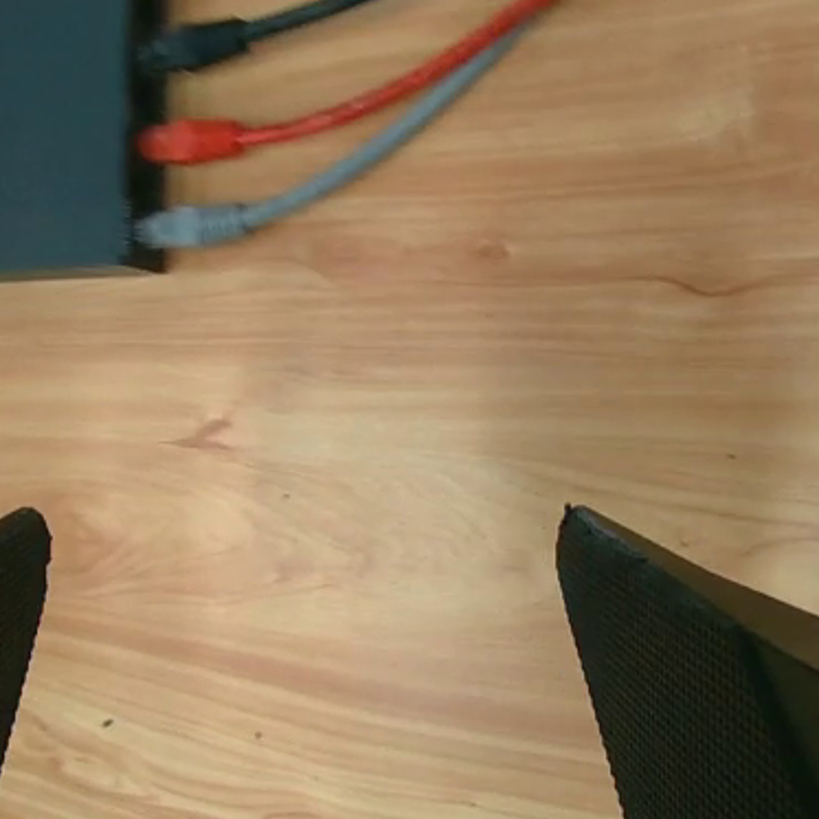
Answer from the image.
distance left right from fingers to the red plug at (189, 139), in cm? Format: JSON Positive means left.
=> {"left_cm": 3.7}
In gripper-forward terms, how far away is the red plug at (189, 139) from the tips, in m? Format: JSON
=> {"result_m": 0.162}
